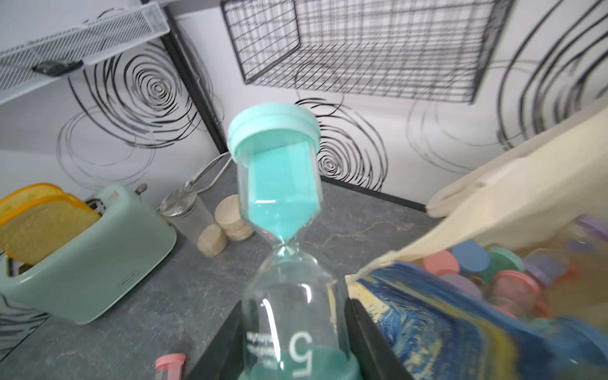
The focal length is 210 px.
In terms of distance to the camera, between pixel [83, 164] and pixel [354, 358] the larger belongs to pixel [83, 164].
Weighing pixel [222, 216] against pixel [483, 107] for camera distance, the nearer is pixel [483, 107].
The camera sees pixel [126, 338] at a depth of 404 millimeters.
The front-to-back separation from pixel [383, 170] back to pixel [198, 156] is 236 millimeters.
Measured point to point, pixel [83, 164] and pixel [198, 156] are 297 millimeters apart.
